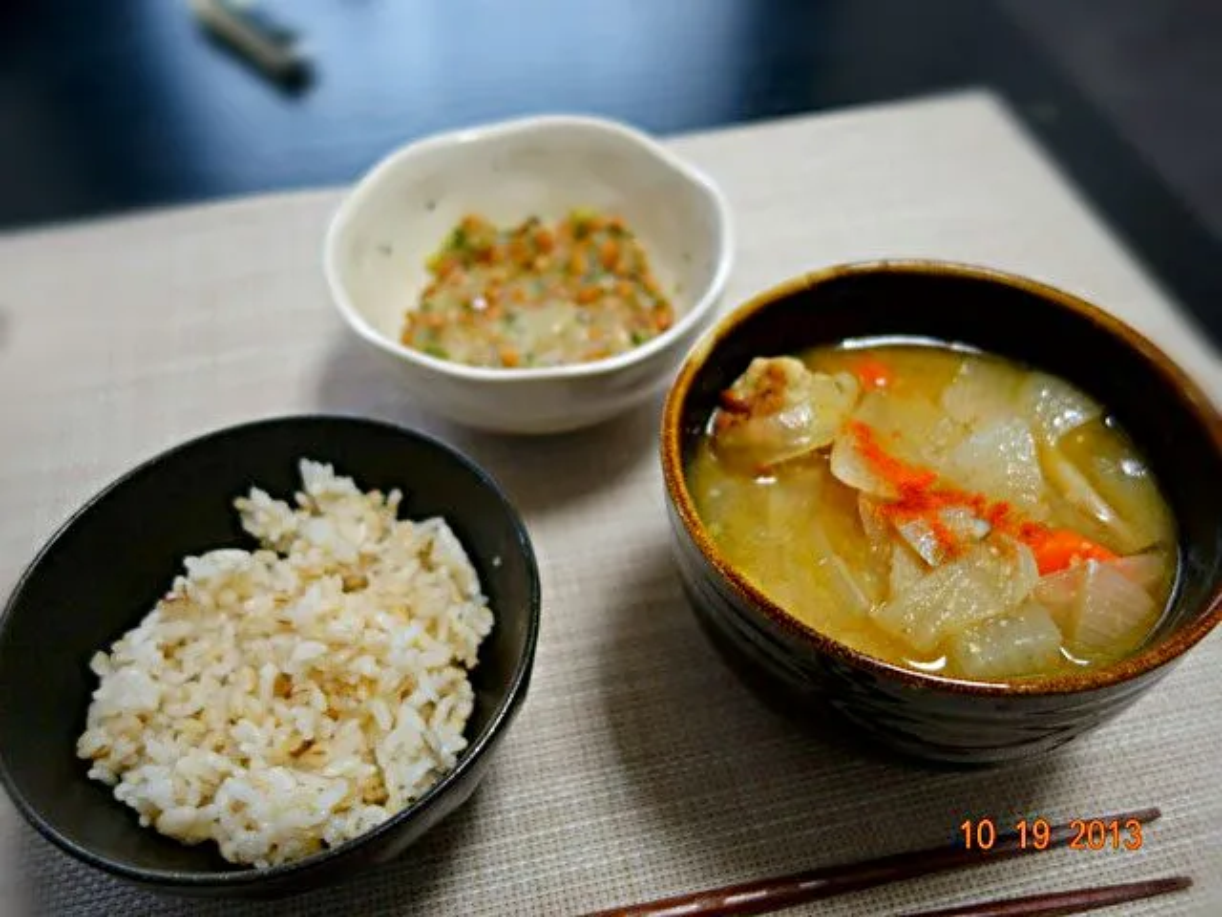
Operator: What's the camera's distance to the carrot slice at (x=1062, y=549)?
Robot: 37.6 centimeters.
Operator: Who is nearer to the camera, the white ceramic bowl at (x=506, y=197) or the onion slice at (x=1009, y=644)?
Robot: The onion slice.
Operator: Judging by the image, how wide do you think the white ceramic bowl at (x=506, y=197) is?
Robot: 12.6 centimeters.
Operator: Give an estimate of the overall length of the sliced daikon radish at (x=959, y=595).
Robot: 3.7 centimeters.
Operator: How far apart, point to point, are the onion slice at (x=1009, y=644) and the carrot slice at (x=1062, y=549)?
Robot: 3.2 centimeters.
